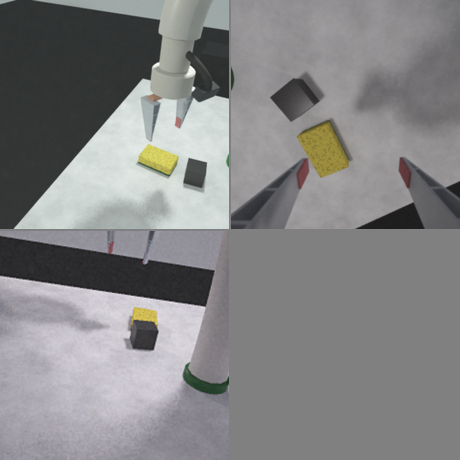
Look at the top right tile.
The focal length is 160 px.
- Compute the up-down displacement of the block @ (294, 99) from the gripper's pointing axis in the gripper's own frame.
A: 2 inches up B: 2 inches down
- A: 2 inches up
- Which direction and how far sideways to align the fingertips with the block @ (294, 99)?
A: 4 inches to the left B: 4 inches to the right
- A: 4 inches to the left
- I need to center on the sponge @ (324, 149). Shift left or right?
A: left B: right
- A: left
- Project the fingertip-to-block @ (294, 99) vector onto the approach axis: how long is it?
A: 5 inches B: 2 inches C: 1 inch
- A: 5 inches
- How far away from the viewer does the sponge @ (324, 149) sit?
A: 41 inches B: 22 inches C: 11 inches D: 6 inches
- C: 11 inches
